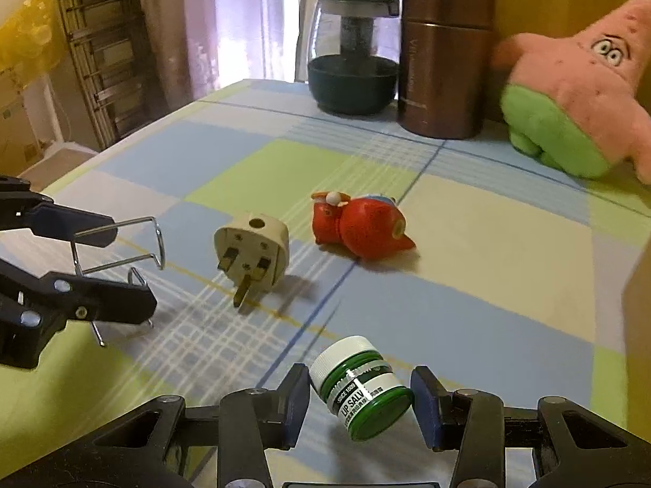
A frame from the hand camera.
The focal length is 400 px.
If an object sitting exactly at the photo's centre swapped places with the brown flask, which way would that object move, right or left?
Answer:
right
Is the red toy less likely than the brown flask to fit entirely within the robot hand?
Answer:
no
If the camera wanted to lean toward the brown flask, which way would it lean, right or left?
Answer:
right
